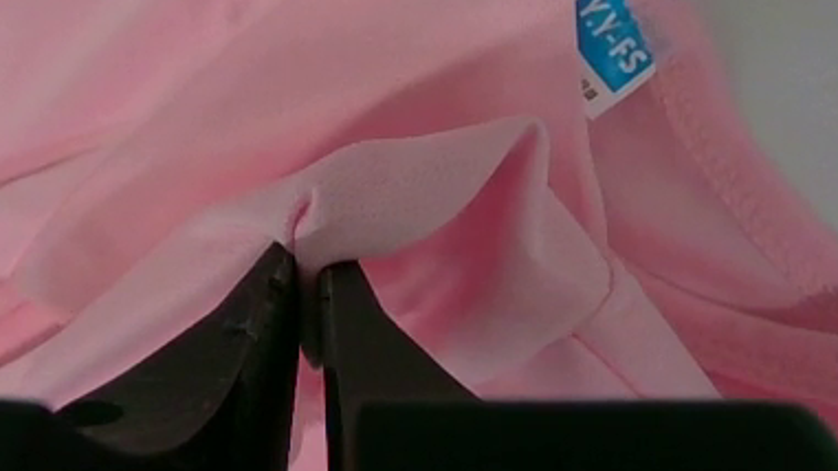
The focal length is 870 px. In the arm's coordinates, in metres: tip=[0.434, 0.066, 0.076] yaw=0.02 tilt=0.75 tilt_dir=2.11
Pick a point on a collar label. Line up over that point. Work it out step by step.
Collar label: pixel (612, 45)
Spot straight below the gripper: (425, 175)
Error right in the image: about 0.040 m
Error up in the image: about 0.031 m
Image right, in the arm's axes = (cos(yaw), sin(yaw)) = (cos(0.02), sin(0.02)) = (1.000, 0.020)
Image up, in the arm's axes = (-sin(yaw), cos(yaw)) = (-0.020, 1.000)
Move = error right * image right + error up * image up = 0.040 * (1.000, 0.020) + 0.031 * (-0.020, 1.000) = (0.039, 0.032) m
Target = tip + move = (0.434, 0.066) + (0.039, 0.032) = (0.473, 0.098) m
Distance to move = sqrt(0.039^2 + 0.032^2) = 0.050 m
Already lined up (within 0.02 m)? 0.050 >= 0.02, so no
